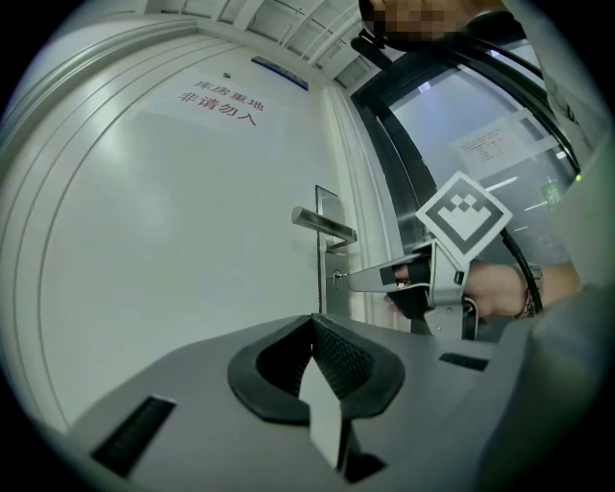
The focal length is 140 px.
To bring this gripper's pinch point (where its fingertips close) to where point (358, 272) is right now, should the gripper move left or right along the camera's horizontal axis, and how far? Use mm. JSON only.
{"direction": "right", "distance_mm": 59}

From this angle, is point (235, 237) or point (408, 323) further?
point (408, 323)

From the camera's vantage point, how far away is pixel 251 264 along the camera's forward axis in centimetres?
18.8

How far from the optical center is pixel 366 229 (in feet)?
1.07

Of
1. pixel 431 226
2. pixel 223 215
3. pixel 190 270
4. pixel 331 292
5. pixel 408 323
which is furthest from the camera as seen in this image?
pixel 408 323

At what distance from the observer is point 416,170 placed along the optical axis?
1.823ft

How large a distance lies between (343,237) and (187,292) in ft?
0.74

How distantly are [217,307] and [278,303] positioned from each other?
8.1cm

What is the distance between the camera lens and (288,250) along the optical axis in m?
0.23

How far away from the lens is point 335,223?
0.21 meters

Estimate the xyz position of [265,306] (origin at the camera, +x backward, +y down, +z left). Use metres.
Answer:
(-0.185, 0.082, 0.057)

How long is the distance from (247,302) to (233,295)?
19 mm

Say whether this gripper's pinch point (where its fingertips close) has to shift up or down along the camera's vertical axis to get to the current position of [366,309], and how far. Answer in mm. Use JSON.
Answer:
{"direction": "down", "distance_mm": 75}

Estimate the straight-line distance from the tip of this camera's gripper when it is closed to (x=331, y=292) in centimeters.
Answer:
14.9

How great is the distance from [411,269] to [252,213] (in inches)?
8.49

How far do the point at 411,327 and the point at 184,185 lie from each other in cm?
66.0

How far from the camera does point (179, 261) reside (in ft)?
0.44

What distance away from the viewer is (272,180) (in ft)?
0.80

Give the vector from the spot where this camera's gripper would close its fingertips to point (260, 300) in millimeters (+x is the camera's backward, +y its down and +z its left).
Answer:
(-74, 19, 71)

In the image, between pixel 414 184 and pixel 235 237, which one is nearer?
pixel 235 237

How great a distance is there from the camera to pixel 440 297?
95 mm

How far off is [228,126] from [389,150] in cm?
74.5

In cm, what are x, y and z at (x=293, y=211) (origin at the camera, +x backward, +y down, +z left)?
(-17.9, -4.3, 1.8)

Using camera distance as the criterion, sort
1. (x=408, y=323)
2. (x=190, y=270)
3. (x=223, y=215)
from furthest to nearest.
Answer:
1. (x=408, y=323)
2. (x=223, y=215)
3. (x=190, y=270)

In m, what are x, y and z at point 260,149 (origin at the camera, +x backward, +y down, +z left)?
(-0.243, -0.186, 0.090)

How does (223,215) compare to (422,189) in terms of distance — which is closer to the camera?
(223,215)

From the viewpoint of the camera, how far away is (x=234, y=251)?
0.18 m
